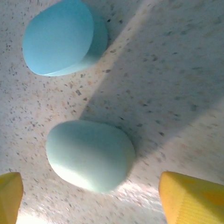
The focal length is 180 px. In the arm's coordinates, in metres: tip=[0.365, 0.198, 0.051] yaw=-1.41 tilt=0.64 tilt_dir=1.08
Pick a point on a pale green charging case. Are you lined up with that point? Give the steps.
Pale green charging case: pixel (91, 154)
Going straight down, the gripper lands at: (102, 172)
Gap right in the picture ≈ -0.006 m
Gap up in the picture ≈ 0.010 m
Picture right, in the arm's axes = (cos(yaw), sin(yaw)) = (cos(-1.41), sin(-1.41)) = (0.160, -0.987)
Picture up, in the arm's axes = (-sin(yaw), cos(yaw)) = (0.987, 0.160)
Move = gap right × picture right + gap up × picture up = -0.006 × (0.160, -0.987) + 0.010 × (0.987, 0.160) = (0.009, 0.008) m
Goal = tip + move = (0.365, 0.198) + (0.009, 0.008) = (0.374, 0.206) m
Distance to move = √(0.009² + 0.008²) = 0.012 m
Lined up (within 0.02 m)? 0.012 < 0.02, so yes
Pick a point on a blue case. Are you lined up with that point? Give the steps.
Blue case: pixel (64, 37)
Going straight down, the gripper lands at: (102, 172)
Gap right in the picture ≈ -0.023 m
Gap up in the picture ≈ 0.078 m
Picture right, in the arm's axes = (cos(yaw), sin(yaw)) = (cos(-1.41), sin(-1.41)) = (0.160, -0.987)
Picture up, in the arm's axes = (-sin(yaw), cos(yaw)) = (0.987, 0.160)
Move = gap right × picture right + gap up × picture up = -0.023 × (0.160, -0.987) + 0.078 × (0.987, 0.160) = (0.073, 0.035) m
Goal = tip + move = (0.365, 0.198) + (0.073, 0.035) = (0.438, 0.233) m
Distance to move = √(0.073² + 0.035²) = 0.081 m
Lined up (within 0.02 m)? 0.081 ≥ 0.02, so no
